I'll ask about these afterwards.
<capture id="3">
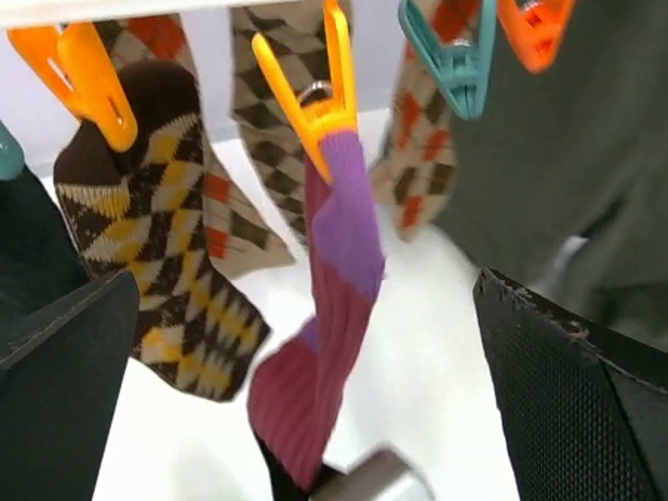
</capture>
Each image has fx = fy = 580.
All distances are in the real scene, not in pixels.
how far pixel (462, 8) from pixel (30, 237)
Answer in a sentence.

The straight-line distance between pixel (462, 8) and pixel (30, 237) is 22.1 cm.

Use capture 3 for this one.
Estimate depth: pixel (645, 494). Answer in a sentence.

Pixel (645, 494) sits 7.9 cm from the camera.

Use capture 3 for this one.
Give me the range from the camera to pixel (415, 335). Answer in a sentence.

The camera sees pixel (415, 335) at a depth of 61.7 cm.

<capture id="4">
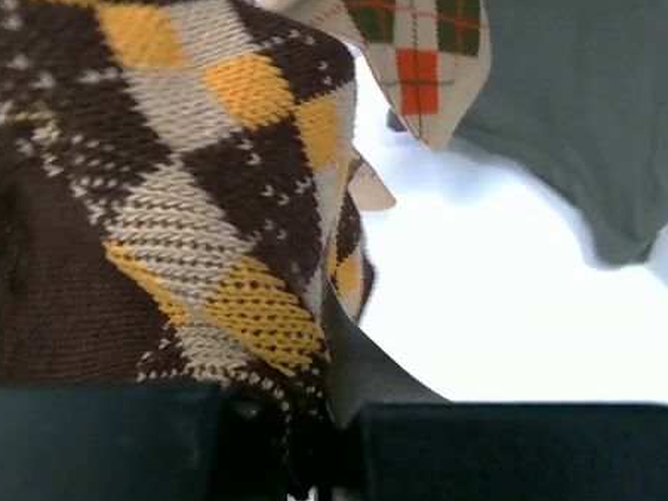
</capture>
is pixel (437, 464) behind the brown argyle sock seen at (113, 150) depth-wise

no

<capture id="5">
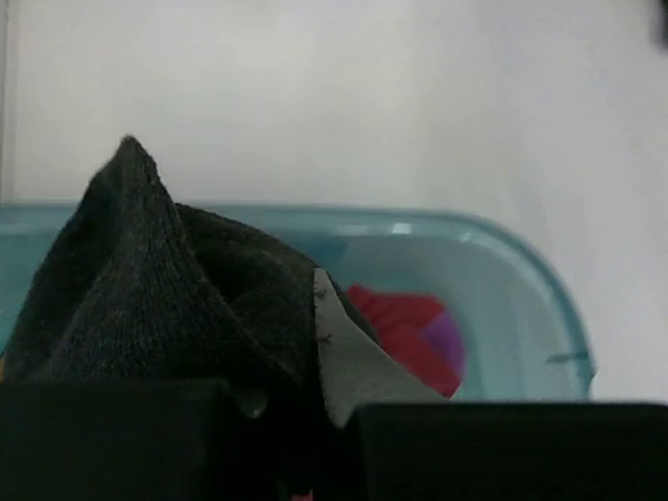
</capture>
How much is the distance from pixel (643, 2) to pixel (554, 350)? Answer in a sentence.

The 3D distance between pixel (643, 2) and pixel (554, 350) comes to 33.7 cm.

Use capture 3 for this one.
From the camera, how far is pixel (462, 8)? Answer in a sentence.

The z-distance from the camera to pixel (462, 8) is 18.8 cm.

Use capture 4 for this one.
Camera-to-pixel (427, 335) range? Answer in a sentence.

Pixel (427, 335) lies at roughly 39.3 cm from the camera.

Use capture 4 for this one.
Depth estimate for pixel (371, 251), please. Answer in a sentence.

Pixel (371, 251) lies at roughly 44.0 cm from the camera.

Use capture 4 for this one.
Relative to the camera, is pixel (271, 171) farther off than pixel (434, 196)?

no

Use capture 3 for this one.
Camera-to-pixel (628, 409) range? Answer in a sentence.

Seen from the camera, pixel (628, 409) lies at a depth of 8.2 cm.

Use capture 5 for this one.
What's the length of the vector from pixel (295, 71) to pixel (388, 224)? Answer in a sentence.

The Euclidean distance from pixel (295, 71) to pixel (388, 224) measures 15.3 cm.

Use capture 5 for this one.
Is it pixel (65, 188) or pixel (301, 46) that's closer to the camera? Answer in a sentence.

Comparing how far pixel (65, 188) and pixel (301, 46) are from the camera, the nearer is pixel (65, 188).

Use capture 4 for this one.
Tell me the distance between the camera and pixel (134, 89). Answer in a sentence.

The camera sees pixel (134, 89) at a depth of 8.6 cm.

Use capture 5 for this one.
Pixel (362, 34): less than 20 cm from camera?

no

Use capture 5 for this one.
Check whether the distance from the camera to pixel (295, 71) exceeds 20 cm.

yes

